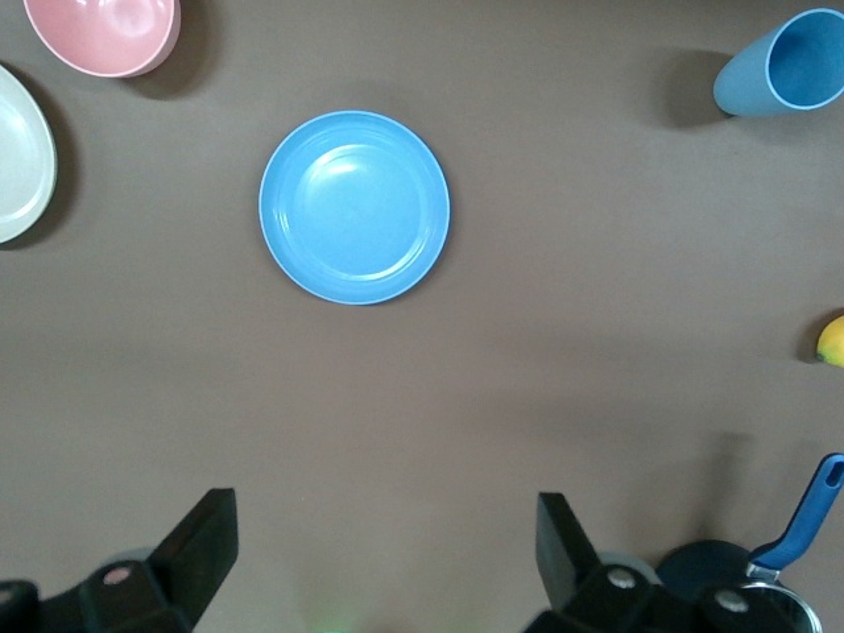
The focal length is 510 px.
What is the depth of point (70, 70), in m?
0.526
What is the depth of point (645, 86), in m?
0.529
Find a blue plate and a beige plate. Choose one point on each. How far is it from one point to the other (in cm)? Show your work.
Blue plate: pixel (352, 207), depth ≈ 55.0 cm
Beige plate: pixel (20, 152), depth ≈ 53.5 cm
Offset in the image plane ≈ 35.4 cm
Depth offset = 55.0 − 53.5 = 1.5 cm
Distance = √(offset in the image plane² + depth offset²) = √(35.4² + 1.5²) = 35.4 cm
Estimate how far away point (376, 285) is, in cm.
56.2
